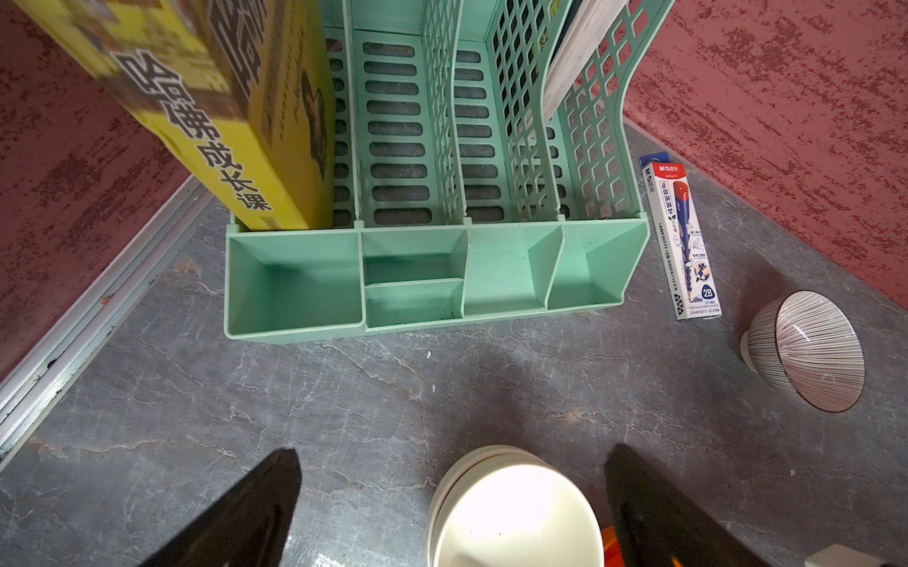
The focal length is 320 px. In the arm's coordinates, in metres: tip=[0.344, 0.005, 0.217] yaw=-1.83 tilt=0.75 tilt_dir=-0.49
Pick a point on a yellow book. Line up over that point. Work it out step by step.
Yellow book: at (222, 112)
Where the gripper would land: (403, 399)
Offset right in the picture ≈ -0.084 m
Offset up in the picture ≈ 0.111 m
Picture right, in the arm's axes = (cos(yaw), sin(yaw)) = (cos(-1.83), sin(-1.83)) = (-0.256, -0.967)
Picture up, in the arm's axes = (-sin(yaw), cos(yaw)) = (0.967, -0.256)
Move = offset right × picture right + offset up × picture up = -0.084 × (-0.256, -0.967) + 0.111 × (0.967, -0.256) = (0.129, 0.053) m
New position = tip + move = (0.344, 0.005) + (0.129, 0.053) = (0.473, 0.058) m
Length of the move = √(0.129² + 0.053²) = 0.139 m
Lined up before the move (within 0.02 m)? 0.139 ≥ 0.02, so no
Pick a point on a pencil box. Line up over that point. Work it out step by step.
Pencil box: at (681, 239)
Where the gripper would land: (403, 399)
Offset right in the picture ≈ 0.316 m
Offset up in the picture ≈ 0.162 m
Picture right, in the arm's axes = (cos(yaw), sin(yaw)) = (cos(-1.83), sin(-1.83)) = (-0.256, -0.967)
Picture up, in the arm's axes = (-sin(yaw), cos(yaw)) = (0.967, -0.256)
Move = offset right × picture right + offset up × picture up = 0.316 × (-0.256, -0.967) + 0.162 × (0.967, -0.256) = (0.076, -0.347) m
New position = tip + move = (0.344, 0.005) + (0.076, -0.347) = (0.420, -0.342) m
Length of the move = √(0.076² + (-0.347)²) = 0.355 m
Lined up before the move (within 0.02 m)? 0.355 ≥ 0.02, so no
